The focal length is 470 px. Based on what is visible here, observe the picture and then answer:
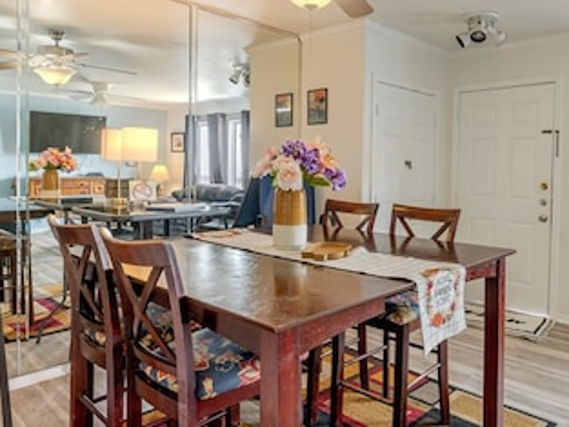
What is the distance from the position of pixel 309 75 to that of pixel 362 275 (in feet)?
8.70

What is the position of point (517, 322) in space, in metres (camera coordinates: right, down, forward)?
(1.89, 0.88, 3.64)

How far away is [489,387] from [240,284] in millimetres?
1211

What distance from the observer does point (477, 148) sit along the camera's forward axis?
416cm

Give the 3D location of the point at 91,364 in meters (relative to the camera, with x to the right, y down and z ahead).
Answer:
(-0.68, 0.54, 1.91)

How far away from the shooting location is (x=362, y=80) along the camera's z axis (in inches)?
139

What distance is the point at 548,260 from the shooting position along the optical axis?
147 inches

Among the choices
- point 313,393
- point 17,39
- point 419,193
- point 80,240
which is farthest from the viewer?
point 419,193

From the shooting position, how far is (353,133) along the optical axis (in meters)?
3.63

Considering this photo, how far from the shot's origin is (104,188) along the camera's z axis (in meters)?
3.38

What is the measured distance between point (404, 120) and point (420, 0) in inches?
44.8

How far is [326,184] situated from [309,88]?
2.07 m

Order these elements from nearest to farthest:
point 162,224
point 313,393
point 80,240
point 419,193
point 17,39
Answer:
point 80,240
point 313,393
point 17,39
point 162,224
point 419,193

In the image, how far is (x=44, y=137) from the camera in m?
3.03

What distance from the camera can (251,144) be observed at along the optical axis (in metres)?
4.00

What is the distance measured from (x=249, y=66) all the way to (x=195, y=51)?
0.58 meters

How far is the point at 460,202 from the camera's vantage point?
4.33 meters

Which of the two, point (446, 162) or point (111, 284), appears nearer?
point (111, 284)

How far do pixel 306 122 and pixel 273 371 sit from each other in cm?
301

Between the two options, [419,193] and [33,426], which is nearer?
[33,426]

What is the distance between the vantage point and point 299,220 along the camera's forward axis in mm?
2098

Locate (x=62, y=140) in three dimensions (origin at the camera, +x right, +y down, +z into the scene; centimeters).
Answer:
(-132, -46, 312)

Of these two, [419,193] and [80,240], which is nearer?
[80,240]
